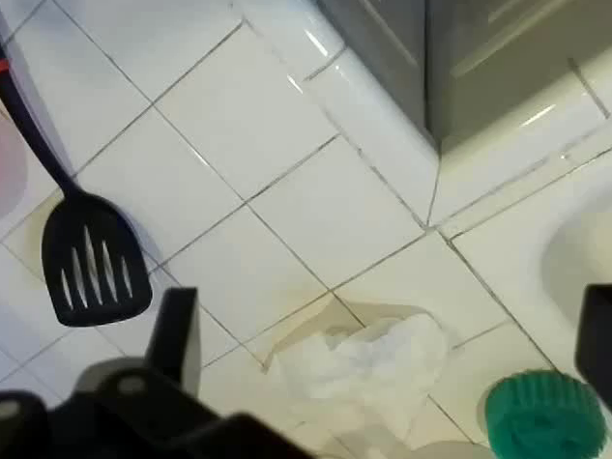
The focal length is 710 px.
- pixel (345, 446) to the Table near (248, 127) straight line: 38.2 centimetres
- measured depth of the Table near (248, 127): 56.9 centimetres
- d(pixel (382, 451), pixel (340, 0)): 46.2 centimetres
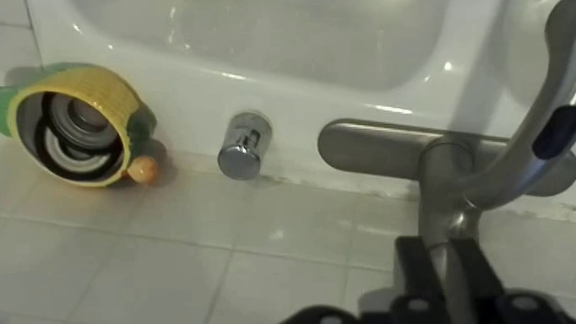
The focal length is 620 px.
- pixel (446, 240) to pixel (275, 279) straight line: 16.2 centimetres
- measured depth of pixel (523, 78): 58.1 centimetres
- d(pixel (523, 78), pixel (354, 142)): 17.2 centimetres
